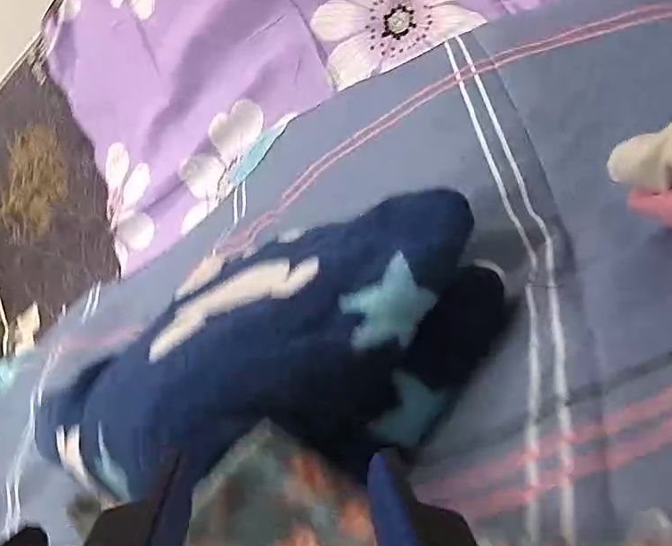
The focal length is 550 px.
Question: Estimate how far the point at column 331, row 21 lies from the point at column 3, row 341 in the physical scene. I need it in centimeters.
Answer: Around 104cm.

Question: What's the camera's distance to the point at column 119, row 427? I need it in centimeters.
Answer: Estimated at 24cm.

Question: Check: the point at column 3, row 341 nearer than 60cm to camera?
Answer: No.

